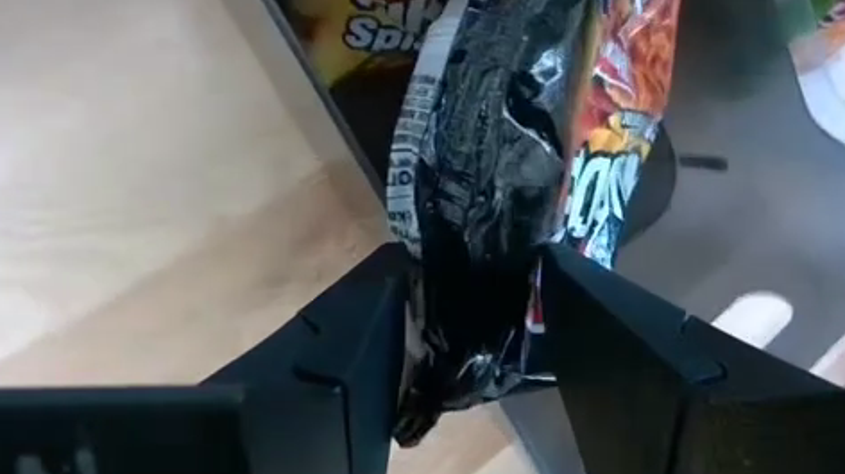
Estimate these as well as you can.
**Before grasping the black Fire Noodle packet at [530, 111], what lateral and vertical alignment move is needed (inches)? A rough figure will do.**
0 inches to the right; 1 inch up

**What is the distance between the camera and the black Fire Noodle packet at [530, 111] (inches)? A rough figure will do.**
4 inches

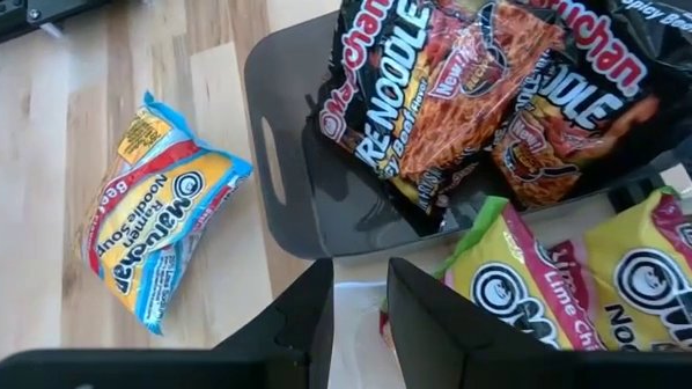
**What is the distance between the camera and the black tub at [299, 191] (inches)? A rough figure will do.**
11 inches

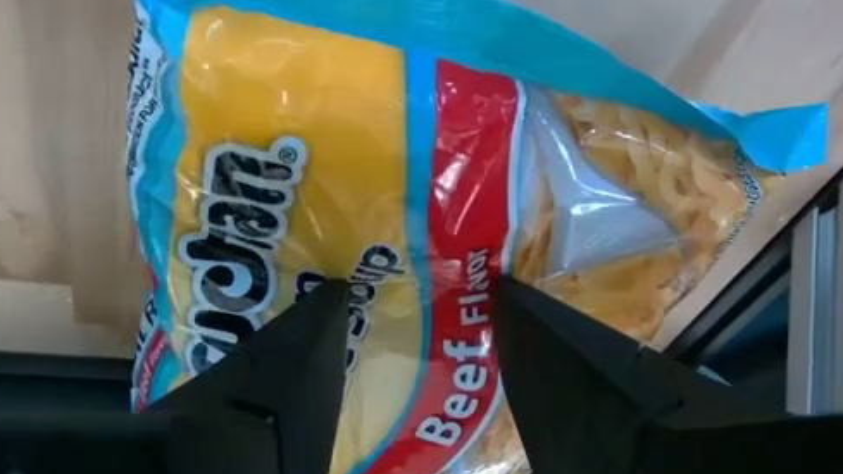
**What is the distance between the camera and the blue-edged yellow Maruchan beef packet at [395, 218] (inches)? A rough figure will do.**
4 inches

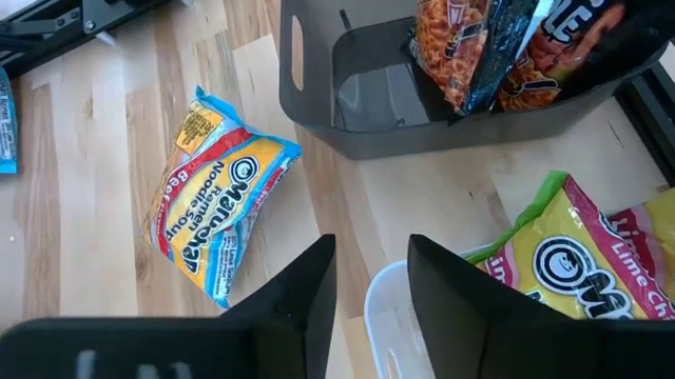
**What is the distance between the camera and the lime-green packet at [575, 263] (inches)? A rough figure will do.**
5 inches

